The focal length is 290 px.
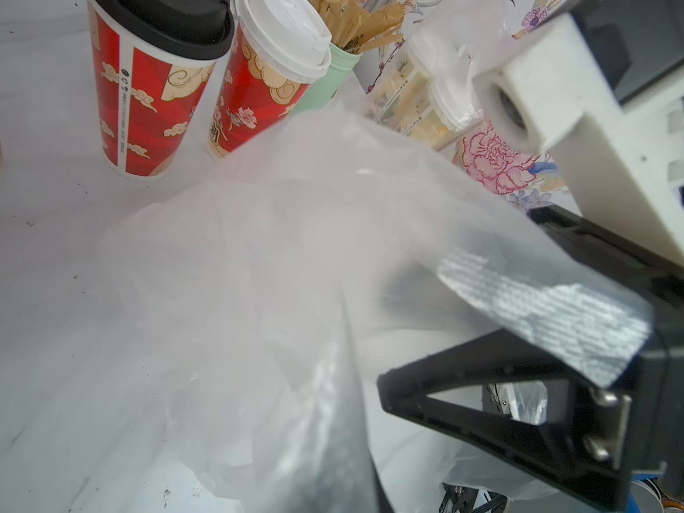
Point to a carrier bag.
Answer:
(288,266)

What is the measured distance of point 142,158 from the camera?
261mm

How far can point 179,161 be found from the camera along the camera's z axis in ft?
1.06

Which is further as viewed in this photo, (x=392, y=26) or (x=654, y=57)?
(x=392, y=26)

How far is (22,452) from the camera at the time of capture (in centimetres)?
18.8

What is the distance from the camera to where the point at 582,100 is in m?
0.07

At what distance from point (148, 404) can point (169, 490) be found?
0.207 feet

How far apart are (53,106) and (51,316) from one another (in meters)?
0.19

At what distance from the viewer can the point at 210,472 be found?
24.4 centimetres

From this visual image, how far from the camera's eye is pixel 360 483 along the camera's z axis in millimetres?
63

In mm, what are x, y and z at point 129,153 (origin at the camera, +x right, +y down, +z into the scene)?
(-192, -87, 255)

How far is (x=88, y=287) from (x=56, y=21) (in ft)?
0.91

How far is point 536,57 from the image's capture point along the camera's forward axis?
0.07 m

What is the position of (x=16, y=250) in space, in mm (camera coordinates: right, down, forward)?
(-250, -4, 218)

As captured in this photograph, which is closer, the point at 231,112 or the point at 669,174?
the point at 669,174

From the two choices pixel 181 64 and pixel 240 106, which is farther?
pixel 240 106

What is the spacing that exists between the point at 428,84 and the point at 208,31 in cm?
39.4

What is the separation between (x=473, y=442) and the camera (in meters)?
0.11
